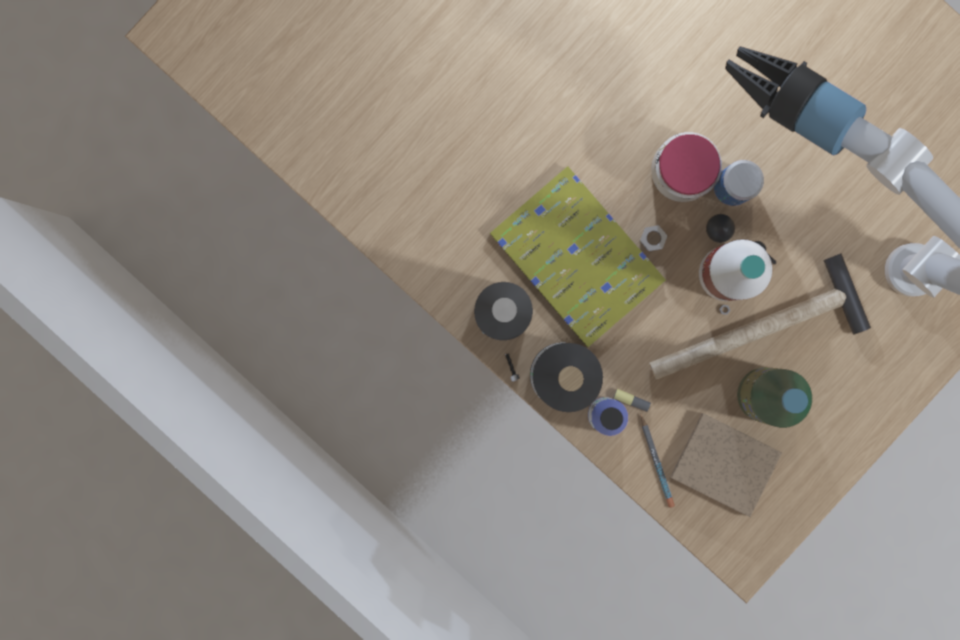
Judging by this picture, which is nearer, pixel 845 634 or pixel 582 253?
pixel 582 253

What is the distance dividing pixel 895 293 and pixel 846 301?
76mm

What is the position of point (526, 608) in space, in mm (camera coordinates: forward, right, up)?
(3790, 78, -487)

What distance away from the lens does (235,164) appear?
379.6cm

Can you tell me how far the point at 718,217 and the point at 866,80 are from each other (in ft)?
0.927

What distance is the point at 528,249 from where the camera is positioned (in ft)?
10.042

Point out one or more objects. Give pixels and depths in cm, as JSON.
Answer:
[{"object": "bottle", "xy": [775, 396], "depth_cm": 284.2}, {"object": "can", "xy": [739, 183], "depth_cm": 294.5}]

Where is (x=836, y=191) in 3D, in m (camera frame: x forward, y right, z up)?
(3.079, 0.489, 0.176)

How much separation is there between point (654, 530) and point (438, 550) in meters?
0.366

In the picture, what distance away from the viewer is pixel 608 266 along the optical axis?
3.061m

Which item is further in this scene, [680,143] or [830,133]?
[680,143]

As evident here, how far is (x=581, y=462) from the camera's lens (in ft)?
12.442

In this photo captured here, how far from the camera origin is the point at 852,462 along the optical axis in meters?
3.076

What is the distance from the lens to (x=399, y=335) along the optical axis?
379.4 cm

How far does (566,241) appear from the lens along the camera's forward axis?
120.51 inches

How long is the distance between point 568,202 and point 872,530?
104.6cm

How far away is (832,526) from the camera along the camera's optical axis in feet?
12.440

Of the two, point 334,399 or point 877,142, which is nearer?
point 877,142
